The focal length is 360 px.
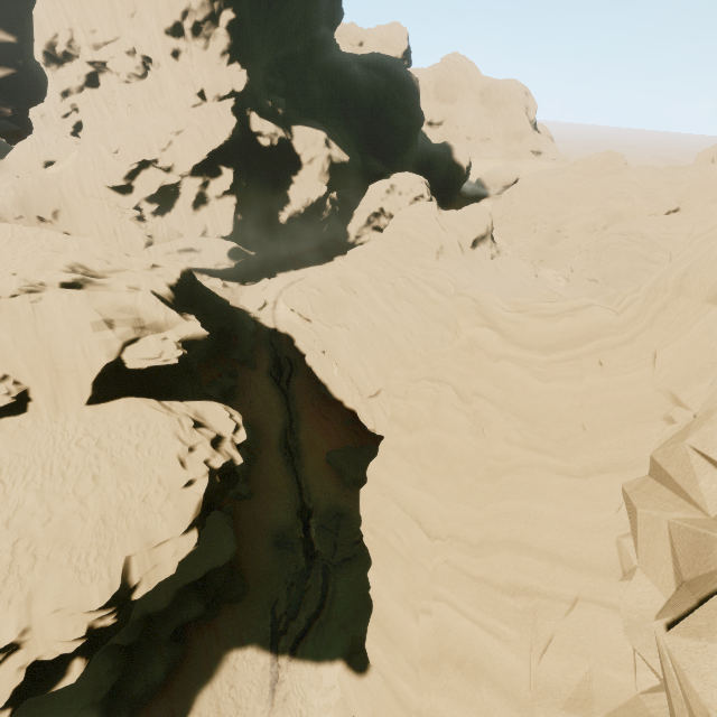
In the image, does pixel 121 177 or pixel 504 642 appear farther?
pixel 121 177

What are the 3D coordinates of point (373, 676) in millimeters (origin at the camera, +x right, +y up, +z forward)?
(912, -19145, 21609)

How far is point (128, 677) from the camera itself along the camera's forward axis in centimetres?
2047

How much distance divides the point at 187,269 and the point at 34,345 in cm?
1989

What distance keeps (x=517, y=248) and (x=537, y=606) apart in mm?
68250

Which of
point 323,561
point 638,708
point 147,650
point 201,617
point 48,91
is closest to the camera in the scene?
point 638,708

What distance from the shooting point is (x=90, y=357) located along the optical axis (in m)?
16.7

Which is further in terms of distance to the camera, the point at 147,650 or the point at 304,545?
the point at 304,545

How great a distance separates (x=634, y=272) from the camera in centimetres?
4450

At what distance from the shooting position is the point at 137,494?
13.4 metres

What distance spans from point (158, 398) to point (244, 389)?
18.8 meters

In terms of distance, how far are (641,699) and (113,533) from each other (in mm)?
14460

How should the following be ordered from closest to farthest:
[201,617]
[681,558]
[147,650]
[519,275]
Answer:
[681,558] → [147,650] → [201,617] → [519,275]

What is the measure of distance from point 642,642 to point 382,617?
8.52 meters

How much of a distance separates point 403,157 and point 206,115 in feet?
131

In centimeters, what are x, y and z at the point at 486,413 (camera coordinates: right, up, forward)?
(420, -181, 1173)

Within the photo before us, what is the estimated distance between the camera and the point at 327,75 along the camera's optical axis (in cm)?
6219

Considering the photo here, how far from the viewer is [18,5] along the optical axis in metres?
74.2

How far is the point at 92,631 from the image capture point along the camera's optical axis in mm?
10922

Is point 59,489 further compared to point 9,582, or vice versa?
point 59,489

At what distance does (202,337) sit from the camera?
22.2 metres

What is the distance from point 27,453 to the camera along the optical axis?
572 inches

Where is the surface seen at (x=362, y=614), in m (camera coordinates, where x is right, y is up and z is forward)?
(0.28, -18.22, 25.52)
